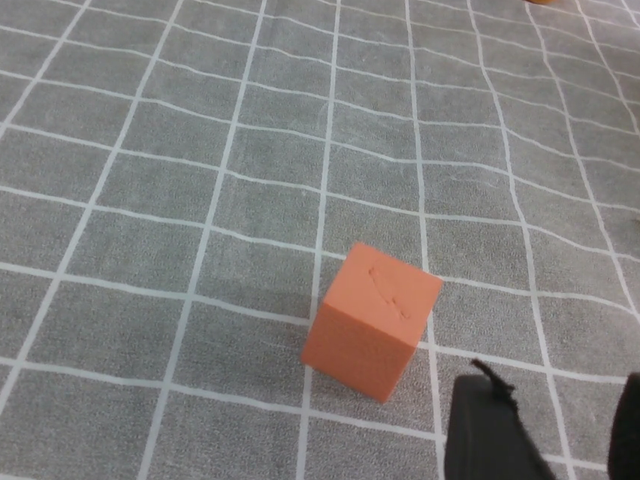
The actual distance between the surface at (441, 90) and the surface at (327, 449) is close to 10.1 in.
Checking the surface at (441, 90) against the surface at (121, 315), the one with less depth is the surface at (121, 315).
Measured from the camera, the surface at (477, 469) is 3.5 in away.
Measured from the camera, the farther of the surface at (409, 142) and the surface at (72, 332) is the surface at (409, 142).
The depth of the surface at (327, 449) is 9.1 in.
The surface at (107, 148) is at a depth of 12.2 in.
